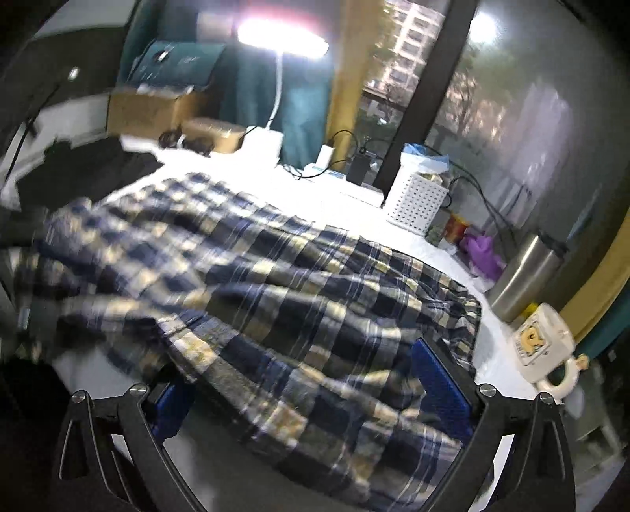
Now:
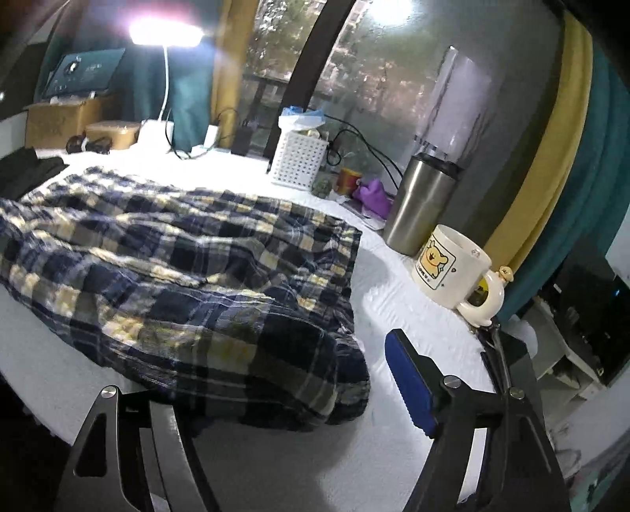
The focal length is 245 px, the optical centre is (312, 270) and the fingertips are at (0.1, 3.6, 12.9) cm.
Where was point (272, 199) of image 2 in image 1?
[405, 255]
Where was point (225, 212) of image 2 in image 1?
[373, 276]
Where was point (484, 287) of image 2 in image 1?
[563, 368]
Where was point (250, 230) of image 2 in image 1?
[402, 305]
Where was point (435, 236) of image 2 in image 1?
[538, 317]
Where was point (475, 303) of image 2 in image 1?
[553, 381]
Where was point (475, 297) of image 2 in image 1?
[553, 374]
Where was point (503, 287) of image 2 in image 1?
[577, 373]
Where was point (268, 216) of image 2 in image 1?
[410, 283]
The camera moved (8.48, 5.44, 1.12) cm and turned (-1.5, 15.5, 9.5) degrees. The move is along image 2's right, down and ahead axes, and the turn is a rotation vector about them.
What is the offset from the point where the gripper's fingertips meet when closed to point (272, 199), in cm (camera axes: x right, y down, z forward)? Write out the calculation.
Match in image 1: (405, 255)
Lens distortion: too large to triangulate
Depth ≈ 31.3 cm
Right of the camera ≈ -5.2 cm
Down from the camera ≈ -9.6 cm
Offset = (right, down, depth) − fingertips = (-5.2, -9.6, 31.3) − (0.1, 3.6, 12.9) = (-5.3, -13.2, 18.4) cm
Is that point where the fingertips would close? no
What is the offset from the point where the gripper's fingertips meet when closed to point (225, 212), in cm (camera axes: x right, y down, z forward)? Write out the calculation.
Match in image 1: (373, 276)
Lens distortion: too large to triangulate
Depth ≈ 24.6 cm
Right of the camera ≈ -9.3 cm
Down from the camera ≈ -6.2 cm
Offset = (right, down, depth) − fingertips = (-9.3, -6.2, 24.6) − (0.1, 3.6, 12.9) = (-9.4, -9.8, 11.7) cm
Is that point where the fingertips would close? no
